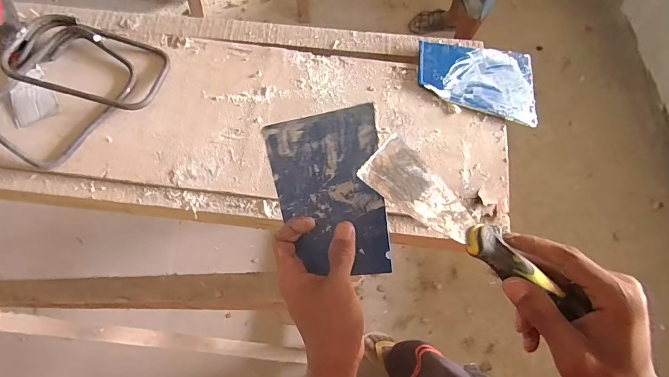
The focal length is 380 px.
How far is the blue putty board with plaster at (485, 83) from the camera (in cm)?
48.3
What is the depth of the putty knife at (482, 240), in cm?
28.1
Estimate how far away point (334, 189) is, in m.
0.329
